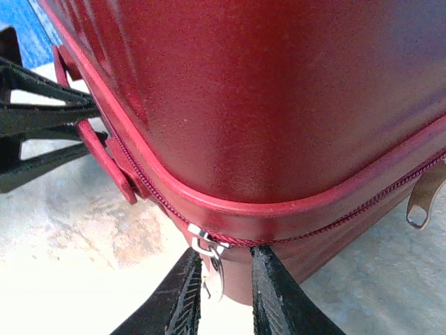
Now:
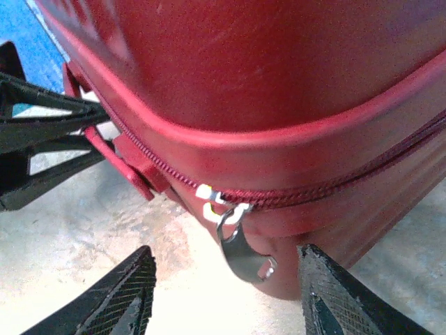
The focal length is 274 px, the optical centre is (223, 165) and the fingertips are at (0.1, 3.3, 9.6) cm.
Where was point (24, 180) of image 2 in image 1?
[15, 164]
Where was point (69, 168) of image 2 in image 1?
[60, 157]
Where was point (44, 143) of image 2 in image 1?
[39, 131]
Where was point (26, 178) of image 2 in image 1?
[17, 162]
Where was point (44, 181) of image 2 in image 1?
[34, 167]
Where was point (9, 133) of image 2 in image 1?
[8, 119]
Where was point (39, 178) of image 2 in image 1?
[30, 164]
